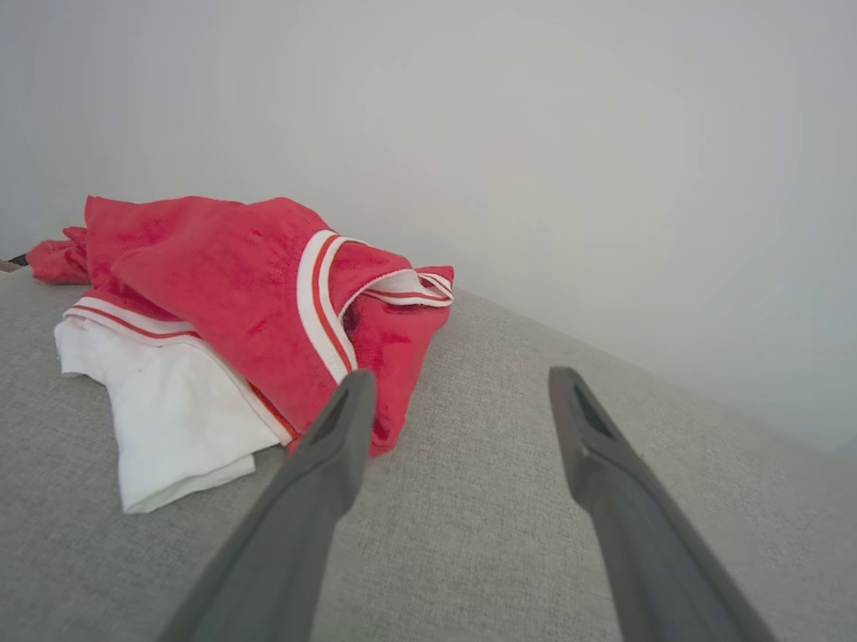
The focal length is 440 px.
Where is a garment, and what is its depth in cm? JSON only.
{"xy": [241, 295], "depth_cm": 21.8}
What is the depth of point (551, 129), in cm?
50.0
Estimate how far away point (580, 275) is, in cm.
57.7
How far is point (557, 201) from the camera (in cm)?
53.5
